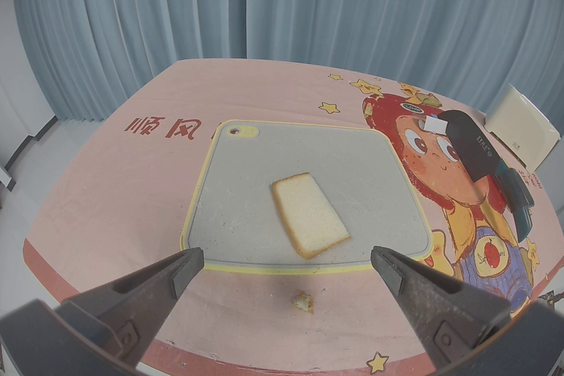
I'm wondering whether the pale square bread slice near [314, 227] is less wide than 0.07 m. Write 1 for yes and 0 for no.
1
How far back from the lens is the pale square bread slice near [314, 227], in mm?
The pale square bread slice near [314, 227] sits about 153 mm away.
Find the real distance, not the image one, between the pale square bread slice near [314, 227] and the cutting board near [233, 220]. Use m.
Best guess: 0.08 m.
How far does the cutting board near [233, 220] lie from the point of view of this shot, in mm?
It's roughly 166 mm from the lens.
